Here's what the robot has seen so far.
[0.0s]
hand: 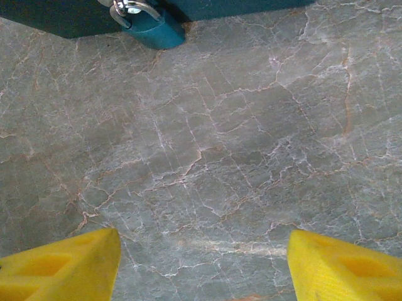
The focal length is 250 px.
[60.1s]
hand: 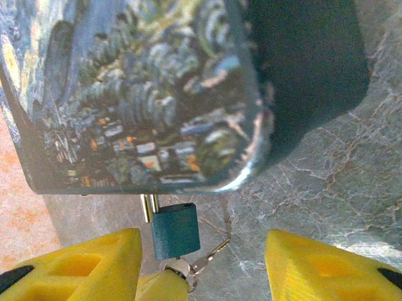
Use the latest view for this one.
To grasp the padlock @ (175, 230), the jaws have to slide left.
